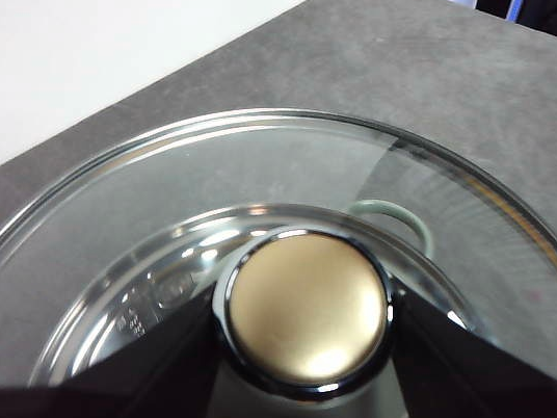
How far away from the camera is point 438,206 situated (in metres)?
0.205

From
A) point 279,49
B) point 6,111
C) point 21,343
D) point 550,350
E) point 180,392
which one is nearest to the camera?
point 180,392

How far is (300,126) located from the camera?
210 millimetres

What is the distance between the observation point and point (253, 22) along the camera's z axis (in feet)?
2.525

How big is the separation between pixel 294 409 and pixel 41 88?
559mm

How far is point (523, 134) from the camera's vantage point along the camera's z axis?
57.9 centimetres

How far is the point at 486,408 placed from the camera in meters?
0.072

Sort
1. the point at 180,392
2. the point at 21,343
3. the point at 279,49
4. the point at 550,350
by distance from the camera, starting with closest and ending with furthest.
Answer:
the point at 180,392 → the point at 21,343 → the point at 550,350 → the point at 279,49

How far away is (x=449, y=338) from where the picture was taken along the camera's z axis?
9.4 centimetres

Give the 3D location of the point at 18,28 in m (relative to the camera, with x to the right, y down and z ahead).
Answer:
(-0.271, -0.188, 0.506)

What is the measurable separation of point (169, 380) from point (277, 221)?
118mm

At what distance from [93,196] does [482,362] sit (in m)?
0.156

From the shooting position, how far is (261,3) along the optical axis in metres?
0.762

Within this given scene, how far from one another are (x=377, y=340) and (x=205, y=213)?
0.375 feet

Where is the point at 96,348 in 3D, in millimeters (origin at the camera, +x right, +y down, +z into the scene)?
(-63, 49, 170)

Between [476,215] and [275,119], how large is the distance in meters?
0.096

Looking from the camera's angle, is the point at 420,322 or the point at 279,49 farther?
the point at 279,49

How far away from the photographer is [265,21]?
78.8 cm

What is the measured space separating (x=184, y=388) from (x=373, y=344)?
0.131ft

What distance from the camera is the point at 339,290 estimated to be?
0.107m

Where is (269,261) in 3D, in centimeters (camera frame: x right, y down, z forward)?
(-0.2, 1.2, 11.2)

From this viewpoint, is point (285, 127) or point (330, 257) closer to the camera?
point (330, 257)

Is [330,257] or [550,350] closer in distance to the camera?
[330,257]
